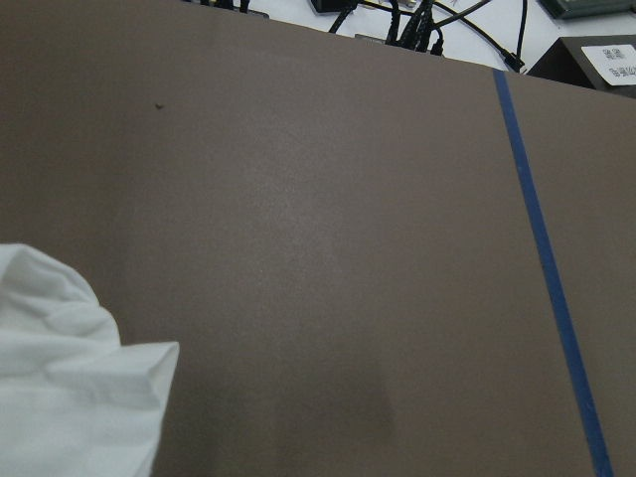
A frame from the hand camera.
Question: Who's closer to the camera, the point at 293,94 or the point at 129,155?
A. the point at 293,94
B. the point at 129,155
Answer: B. the point at 129,155

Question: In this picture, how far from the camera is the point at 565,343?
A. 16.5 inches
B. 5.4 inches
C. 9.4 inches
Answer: C. 9.4 inches

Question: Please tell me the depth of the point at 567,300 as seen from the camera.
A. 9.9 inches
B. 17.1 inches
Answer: A. 9.9 inches

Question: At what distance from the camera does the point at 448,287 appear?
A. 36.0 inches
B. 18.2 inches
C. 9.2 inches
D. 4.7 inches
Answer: C. 9.2 inches

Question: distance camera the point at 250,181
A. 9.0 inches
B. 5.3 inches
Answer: A. 9.0 inches

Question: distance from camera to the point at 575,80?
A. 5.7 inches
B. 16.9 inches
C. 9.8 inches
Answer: B. 16.9 inches

